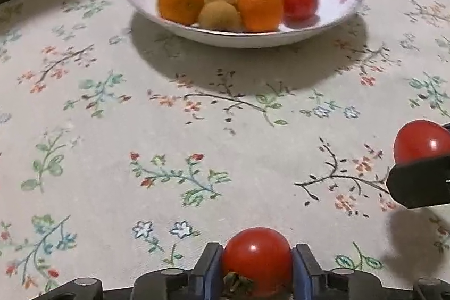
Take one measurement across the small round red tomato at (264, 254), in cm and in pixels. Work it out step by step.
True span: about 2.2 cm
Edge pixels: (246, 278), (281, 233)
Span in pixels = sqrt((281 - 246)^2 + (278 - 233)^2) = 57 px
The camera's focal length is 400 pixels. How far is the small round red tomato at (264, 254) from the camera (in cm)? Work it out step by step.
Distance from the camera = focal length * true span / span in pixels = 400 * 2.2 / 57 = 15.4 cm
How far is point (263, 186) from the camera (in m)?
0.198
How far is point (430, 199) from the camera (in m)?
0.143
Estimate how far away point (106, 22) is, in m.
0.279
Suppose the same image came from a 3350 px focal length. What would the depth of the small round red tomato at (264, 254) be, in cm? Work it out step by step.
Distance from the camera = focal length * true span / span in pixels = 3350 * 2.2 / 57 = 129.3 cm
